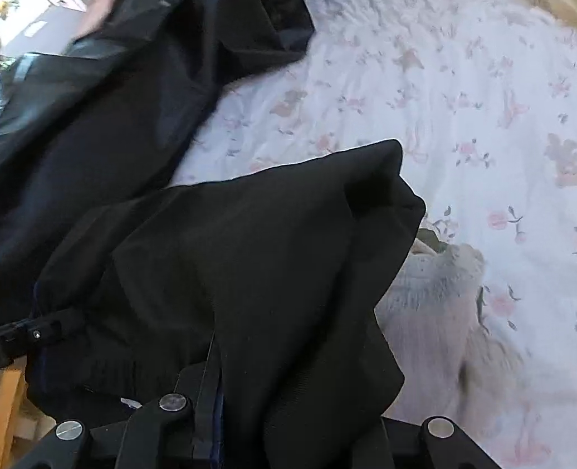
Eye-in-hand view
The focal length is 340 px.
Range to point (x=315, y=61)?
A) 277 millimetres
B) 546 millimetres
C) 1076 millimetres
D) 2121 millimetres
B) 546 millimetres
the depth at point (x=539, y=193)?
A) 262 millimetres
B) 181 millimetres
A) 262 millimetres
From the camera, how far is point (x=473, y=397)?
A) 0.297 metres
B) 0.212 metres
B) 0.212 metres
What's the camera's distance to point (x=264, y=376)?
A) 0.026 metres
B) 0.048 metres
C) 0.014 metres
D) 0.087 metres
D) 0.087 metres
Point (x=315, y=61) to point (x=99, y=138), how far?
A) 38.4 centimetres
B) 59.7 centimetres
A) 38.4 centimetres
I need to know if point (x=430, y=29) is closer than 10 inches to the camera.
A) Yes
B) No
B) No
